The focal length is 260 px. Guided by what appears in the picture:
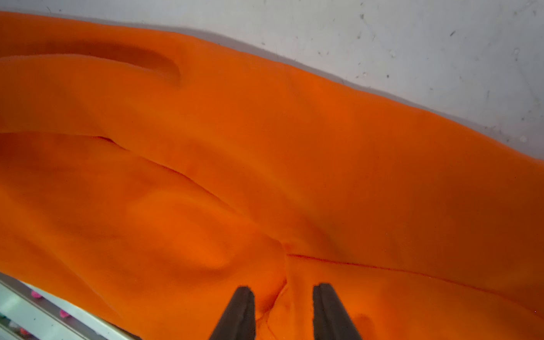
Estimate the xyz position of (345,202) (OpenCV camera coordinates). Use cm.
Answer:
(4.0, 1.5, 13.9)

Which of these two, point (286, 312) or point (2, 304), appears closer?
point (286, 312)

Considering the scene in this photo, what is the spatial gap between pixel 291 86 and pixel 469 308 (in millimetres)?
141

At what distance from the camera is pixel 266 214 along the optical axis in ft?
0.48

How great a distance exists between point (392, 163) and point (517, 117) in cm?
7.6

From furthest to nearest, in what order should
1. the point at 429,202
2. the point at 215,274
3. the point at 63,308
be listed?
the point at 63,308
the point at 215,274
the point at 429,202

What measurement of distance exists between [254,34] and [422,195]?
5.19 inches

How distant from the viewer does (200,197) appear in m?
0.16

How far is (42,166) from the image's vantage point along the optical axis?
0.18m

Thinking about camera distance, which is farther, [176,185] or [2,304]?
[2,304]

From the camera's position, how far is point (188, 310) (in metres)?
0.16

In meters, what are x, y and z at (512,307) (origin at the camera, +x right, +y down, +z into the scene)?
(0.122, 0.064, 0.132)

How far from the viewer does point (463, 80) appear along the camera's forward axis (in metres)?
0.14

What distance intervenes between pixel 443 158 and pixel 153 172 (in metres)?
0.17

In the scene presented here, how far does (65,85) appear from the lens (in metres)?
0.15

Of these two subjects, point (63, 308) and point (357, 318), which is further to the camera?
point (63, 308)

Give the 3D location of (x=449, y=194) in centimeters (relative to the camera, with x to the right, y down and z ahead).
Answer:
(9.3, 1.1, 13.4)

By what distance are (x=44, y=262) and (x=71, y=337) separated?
0.06m

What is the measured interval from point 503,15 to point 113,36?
9.08 inches

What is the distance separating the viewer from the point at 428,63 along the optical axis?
0.14 meters

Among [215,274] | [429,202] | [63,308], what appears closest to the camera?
[429,202]

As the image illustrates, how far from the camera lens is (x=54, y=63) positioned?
5.79 inches

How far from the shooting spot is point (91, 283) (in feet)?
0.54
